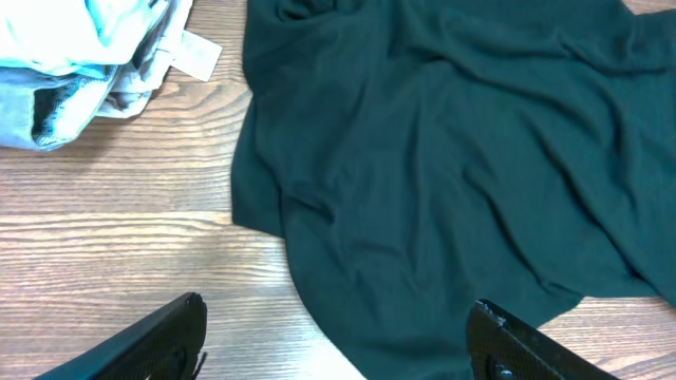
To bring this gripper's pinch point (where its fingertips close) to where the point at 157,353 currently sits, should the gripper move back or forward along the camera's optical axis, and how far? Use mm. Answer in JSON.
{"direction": "back", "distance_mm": 26}

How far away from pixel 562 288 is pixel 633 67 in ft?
0.864

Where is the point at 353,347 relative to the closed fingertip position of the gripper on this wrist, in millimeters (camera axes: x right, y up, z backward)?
(13, -101, -198)

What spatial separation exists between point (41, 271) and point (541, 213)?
0.470 m

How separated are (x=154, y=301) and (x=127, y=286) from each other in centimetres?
2.7

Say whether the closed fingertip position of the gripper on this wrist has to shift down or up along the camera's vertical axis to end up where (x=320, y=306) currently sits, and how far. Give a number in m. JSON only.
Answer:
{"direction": "down", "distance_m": 0.068}

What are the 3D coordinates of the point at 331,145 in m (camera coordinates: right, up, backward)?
(-0.007, 0.040, -0.298)

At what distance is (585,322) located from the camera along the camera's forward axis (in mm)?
356

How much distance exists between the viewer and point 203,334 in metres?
0.095

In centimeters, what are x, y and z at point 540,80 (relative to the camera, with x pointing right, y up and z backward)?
(21.7, 11.9, -36.8)

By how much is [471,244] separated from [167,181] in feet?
0.960

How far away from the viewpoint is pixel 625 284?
354 mm

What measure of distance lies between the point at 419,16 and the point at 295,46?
0.458ft

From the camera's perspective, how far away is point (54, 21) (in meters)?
0.207

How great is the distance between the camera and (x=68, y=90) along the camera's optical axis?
24.7 centimetres

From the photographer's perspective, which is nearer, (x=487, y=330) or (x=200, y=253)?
(x=487, y=330)

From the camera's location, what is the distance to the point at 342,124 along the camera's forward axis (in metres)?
0.294

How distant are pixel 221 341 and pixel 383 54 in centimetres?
30.5

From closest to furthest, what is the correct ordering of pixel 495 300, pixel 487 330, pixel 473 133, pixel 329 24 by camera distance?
pixel 487 330 < pixel 329 24 < pixel 495 300 < pixel 473 133

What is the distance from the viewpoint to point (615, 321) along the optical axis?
360 mm

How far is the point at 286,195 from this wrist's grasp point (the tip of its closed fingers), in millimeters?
217

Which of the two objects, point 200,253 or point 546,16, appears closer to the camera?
point 200,253

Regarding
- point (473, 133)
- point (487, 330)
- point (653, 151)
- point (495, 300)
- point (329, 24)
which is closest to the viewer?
point (487, 330)

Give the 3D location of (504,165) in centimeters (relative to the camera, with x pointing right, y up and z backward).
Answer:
(17.2, 2.7, -35.7)

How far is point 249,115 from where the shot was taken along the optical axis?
1.057ft

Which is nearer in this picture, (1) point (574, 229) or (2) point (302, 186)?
(2) point (302, 186)

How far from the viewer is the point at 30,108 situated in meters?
0.214
